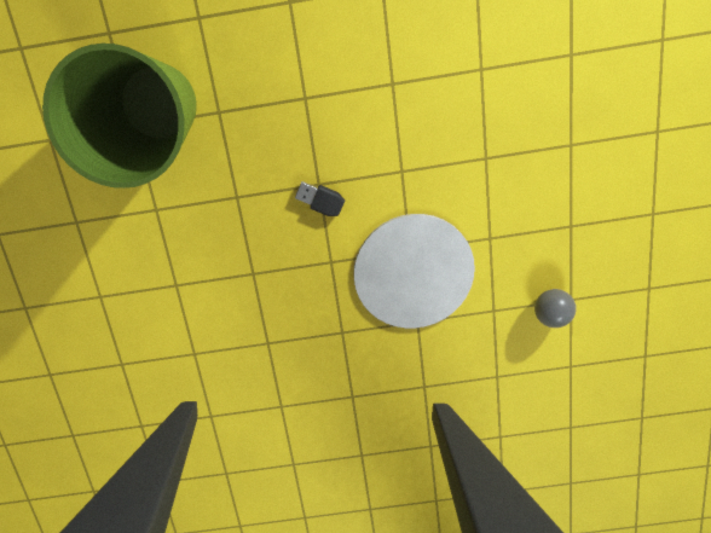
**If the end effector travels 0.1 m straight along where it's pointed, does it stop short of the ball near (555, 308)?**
Yes

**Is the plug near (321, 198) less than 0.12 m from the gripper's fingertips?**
No

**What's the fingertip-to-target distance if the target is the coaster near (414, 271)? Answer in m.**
0.281 m

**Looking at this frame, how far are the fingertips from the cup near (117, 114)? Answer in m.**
0.288 m

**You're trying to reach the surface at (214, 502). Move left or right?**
Left

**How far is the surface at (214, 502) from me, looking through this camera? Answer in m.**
0.511 m

